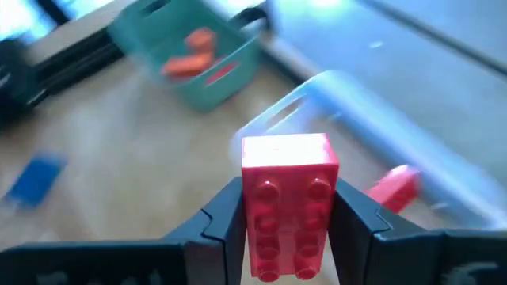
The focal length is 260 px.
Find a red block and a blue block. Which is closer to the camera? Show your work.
Red block: pixel (289, 162), depth: about 8.2 cm
Blue block: pixel (28, 191), depth: about 32.2 cm
Compare the depths: 8.2 < 32.2
Closer to the camera: red block
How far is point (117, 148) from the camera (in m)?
0.354
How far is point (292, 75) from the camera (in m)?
0.369
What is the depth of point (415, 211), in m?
0.268
